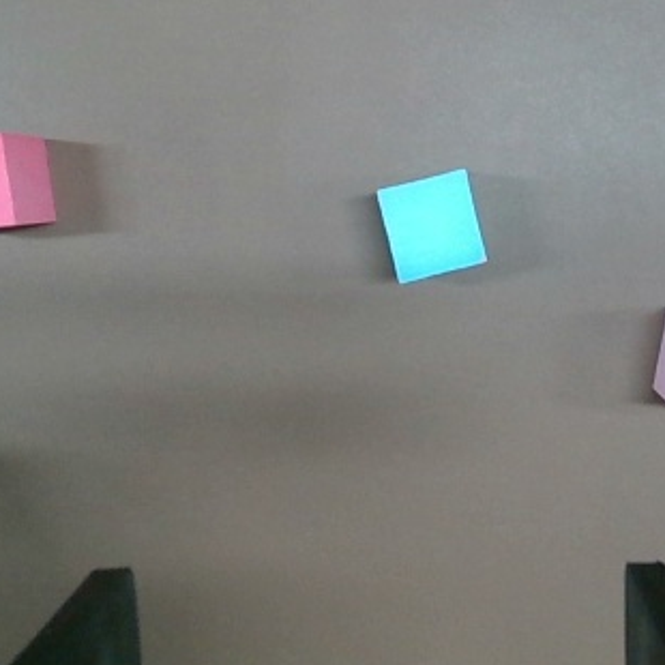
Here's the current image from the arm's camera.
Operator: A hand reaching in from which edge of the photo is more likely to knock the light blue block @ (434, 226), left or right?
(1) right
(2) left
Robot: 1
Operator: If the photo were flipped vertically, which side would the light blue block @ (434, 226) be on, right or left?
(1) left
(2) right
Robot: 2
